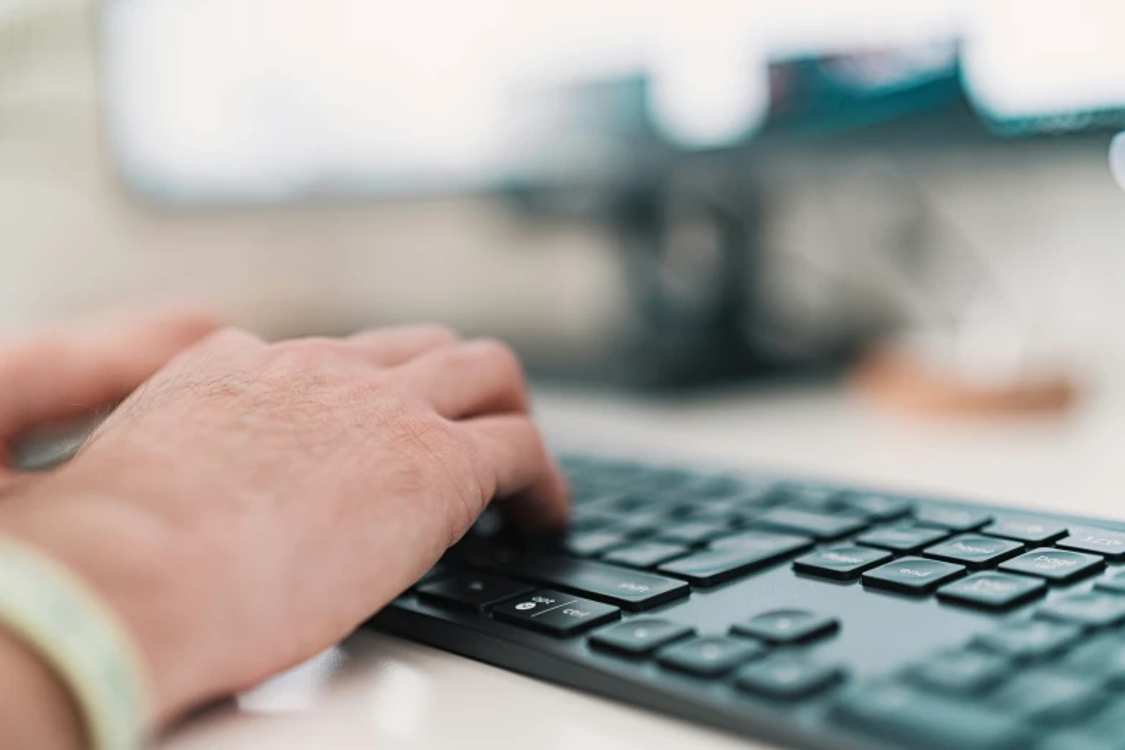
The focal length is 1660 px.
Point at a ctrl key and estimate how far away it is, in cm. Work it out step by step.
Pixel: (555, 612)
Endpoints: (493, 609), (619, 615)
Span in pixels = √((619 - 493)² + (615 - 609)²) = 126 px
Physical span ≈ 2.5 cm
Depth = focal length × physical span / span in pixels = 1660 × 2.5 / 126 = 32.9 cm
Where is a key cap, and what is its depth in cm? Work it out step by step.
Pixel: (601, 581)
Endpoints: (510, 563), (686, 595)
Span in pixels = √((686 - 510)² + (595 - 563)²) = 179 px
Physical span ≈ 3.7 cm
Depth = focal length × physical span / span in pixels = 1660 × 3.7 / 179 = 34.3 cm
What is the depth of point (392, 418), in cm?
36.7
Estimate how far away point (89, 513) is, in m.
0.31
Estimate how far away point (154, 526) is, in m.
0.31
